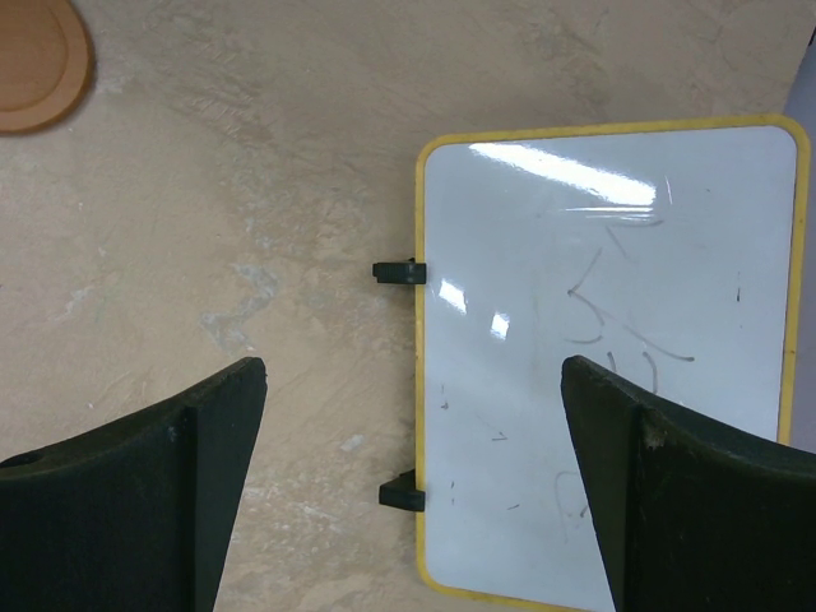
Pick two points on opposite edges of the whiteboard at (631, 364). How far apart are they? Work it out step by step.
Physical size ~ 20.8 cm
Endpoints: (418, 364), (791, 364)
Size in the image = 791 - 418 = 373 px
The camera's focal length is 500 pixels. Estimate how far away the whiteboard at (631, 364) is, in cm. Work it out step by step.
Distance = focal length * physical size / size in the image = 500 * 20.8 / 373 = 27.9 cm
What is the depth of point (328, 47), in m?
0.315
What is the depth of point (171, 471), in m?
0.093
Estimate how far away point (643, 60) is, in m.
0.390
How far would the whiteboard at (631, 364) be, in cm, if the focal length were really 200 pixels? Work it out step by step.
Distance = focal length * physical size / size in the image = 200 * 20.8 / 373 = 11.2 cm
